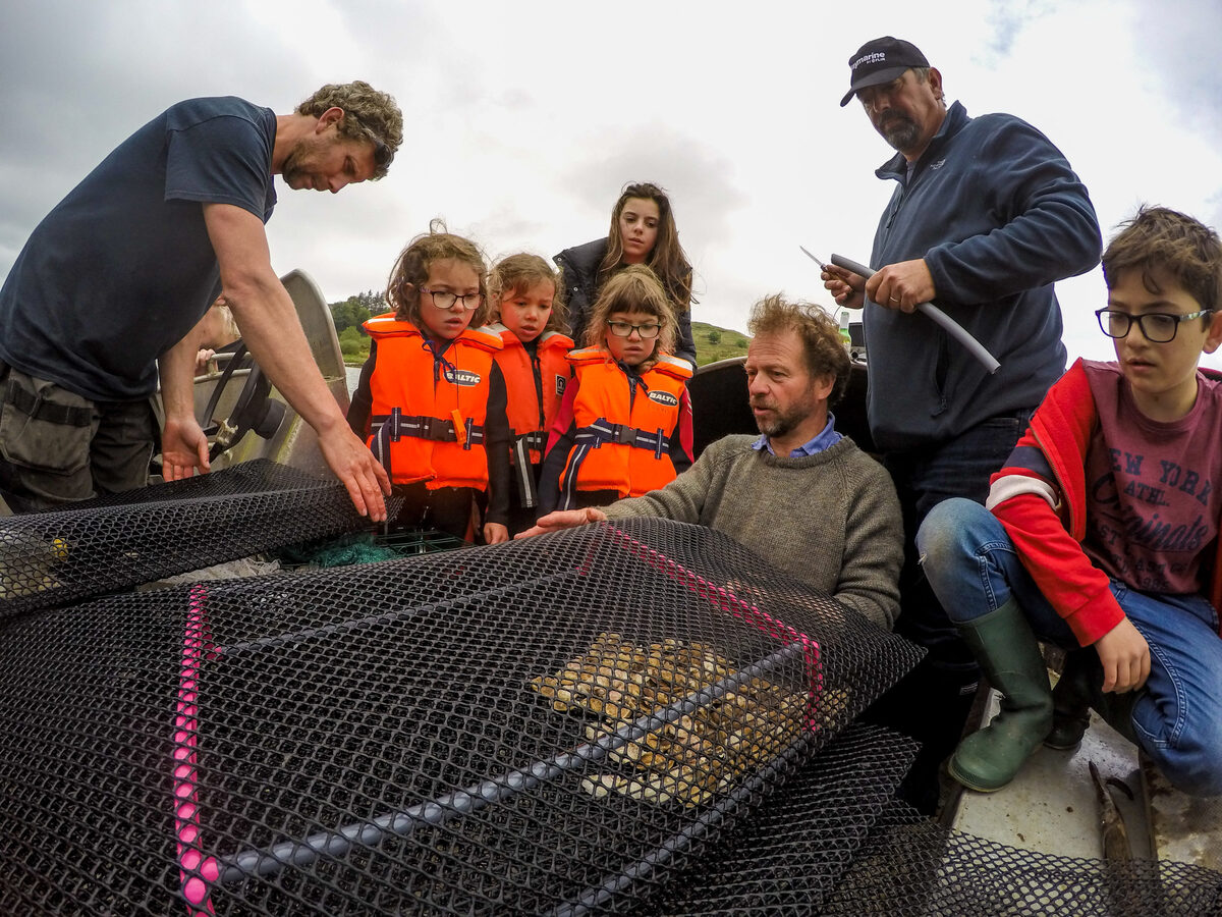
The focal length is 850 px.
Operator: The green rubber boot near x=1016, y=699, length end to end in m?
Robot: about 0.32m
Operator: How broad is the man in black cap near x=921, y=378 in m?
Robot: about 0.46m
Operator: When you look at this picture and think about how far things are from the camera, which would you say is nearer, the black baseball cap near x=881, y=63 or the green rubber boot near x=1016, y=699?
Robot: the green rubber boot
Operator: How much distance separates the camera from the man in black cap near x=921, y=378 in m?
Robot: about 1.81m
